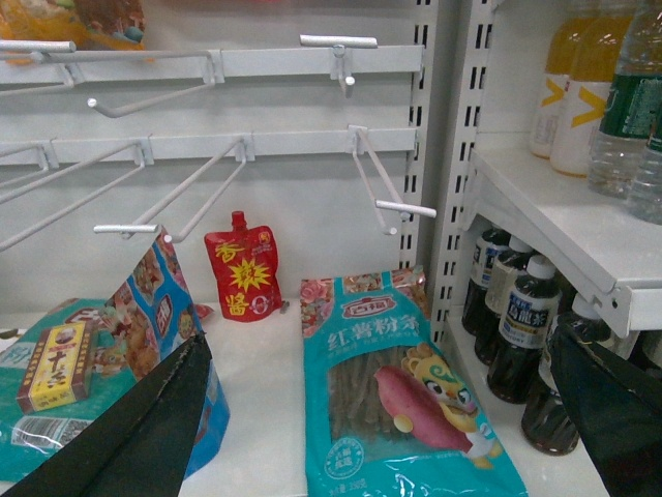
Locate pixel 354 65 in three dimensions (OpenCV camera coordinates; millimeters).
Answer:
(17, -234, 497)

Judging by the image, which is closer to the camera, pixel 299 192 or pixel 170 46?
pixel 170 46

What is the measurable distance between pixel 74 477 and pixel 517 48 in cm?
61.5

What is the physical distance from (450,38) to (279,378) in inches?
19.60

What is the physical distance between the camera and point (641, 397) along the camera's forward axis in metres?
0.074

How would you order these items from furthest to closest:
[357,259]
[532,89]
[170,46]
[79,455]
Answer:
[357,259] > [532,89] > [170,46] > [79,455]

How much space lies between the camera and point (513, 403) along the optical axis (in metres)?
0.559

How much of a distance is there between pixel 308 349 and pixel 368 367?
10.1 centimetres

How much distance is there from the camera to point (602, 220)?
14.76 inches

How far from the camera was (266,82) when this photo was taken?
0.517 meters

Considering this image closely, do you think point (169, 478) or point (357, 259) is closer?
point (169, 478)

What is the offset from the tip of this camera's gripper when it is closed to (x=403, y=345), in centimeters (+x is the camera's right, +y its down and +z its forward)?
(7.0, 8.4, 41.0)

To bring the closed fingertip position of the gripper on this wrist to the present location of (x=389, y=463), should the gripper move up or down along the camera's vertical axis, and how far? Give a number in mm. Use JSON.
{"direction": "down", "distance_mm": 169}

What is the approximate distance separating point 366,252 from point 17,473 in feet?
1.637

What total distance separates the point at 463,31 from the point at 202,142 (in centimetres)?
36.5

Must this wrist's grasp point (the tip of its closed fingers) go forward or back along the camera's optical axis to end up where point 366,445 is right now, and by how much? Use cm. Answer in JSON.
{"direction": "forward", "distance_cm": 30.4}

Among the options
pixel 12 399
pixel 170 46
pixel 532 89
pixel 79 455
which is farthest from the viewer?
pixel 532 89

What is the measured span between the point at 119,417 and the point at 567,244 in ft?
1.193

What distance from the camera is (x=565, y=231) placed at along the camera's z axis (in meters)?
0.357

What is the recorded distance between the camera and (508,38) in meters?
0.519

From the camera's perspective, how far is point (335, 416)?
0.449 m

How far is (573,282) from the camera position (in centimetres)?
33.9

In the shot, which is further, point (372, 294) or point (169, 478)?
point (372, 294)

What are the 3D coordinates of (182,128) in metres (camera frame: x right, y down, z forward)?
(-0.204, -0.170, 0.535)

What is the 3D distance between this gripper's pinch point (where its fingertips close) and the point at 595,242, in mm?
313

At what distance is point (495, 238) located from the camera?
1.974 feet

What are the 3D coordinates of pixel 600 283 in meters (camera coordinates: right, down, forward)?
(0.193, 0.018, 0.304)
